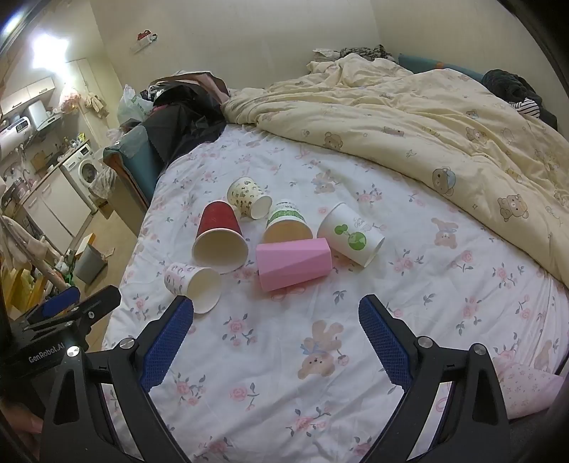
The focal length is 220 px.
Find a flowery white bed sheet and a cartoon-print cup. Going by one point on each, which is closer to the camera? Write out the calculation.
Flowery white bed sheet: at (232, 398), depth ≈ 20.9 cm
Cartoon-print cup: at (346, 232), depth ≈ 28.5 cm
Depths: 20.9 < 28.5
Closer: flowery white bed sheet
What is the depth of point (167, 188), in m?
0.58
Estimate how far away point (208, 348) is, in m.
0.26
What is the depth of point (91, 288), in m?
1.15
